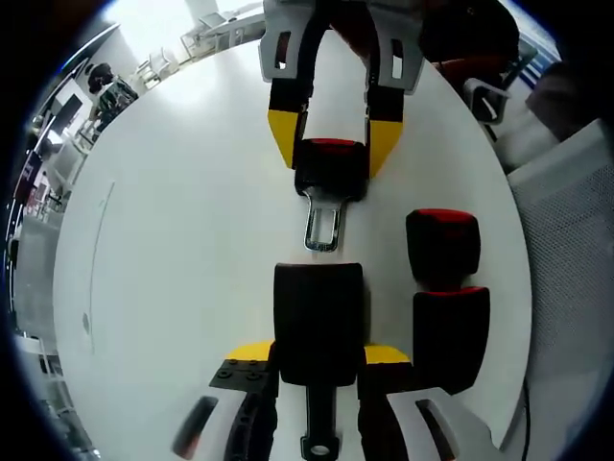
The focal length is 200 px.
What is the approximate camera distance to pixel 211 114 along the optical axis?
20.1cm

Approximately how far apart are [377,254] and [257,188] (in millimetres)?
109

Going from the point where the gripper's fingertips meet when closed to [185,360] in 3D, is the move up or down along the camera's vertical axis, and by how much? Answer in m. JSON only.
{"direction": "down", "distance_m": 0.042}

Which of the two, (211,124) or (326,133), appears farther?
(211,124)

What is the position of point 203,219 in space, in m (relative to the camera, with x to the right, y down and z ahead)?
(-0.099, -0.023, 0.159)

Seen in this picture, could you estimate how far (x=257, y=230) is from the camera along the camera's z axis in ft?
0.496

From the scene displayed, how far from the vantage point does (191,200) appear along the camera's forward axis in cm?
16.6

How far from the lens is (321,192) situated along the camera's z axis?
0.449ft

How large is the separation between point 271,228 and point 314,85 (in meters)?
0.192

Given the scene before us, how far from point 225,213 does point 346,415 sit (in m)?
0.187

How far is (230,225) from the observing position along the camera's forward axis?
15.5 centimetres

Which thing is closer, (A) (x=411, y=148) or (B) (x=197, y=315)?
(B) (x=197, y=315)

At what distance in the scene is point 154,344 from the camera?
0.439 ft

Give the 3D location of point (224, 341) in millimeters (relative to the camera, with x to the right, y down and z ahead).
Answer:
(-70, 73, 132)

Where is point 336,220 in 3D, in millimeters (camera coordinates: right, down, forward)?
(14, -17, 142)

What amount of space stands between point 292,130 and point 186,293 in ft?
0.498

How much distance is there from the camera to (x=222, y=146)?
0.180 metres

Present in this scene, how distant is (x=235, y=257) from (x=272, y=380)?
0.099 m

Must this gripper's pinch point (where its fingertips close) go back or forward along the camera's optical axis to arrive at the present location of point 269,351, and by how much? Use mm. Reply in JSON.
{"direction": "back", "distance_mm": 28}

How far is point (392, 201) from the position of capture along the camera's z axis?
0.485 ft

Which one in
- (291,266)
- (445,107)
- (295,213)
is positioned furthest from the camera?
(445,107)

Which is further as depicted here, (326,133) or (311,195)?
(326,133)

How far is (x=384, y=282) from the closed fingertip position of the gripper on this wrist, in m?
0.057

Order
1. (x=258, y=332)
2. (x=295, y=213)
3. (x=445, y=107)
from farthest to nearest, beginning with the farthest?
(x=445, y=107) > (x=295, y=213) > (x=258, y=332)

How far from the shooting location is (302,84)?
9.7cm

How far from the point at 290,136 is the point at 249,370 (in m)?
0.136

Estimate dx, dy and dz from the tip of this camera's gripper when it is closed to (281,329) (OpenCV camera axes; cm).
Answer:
(-2.3, -1.2, -1.2)
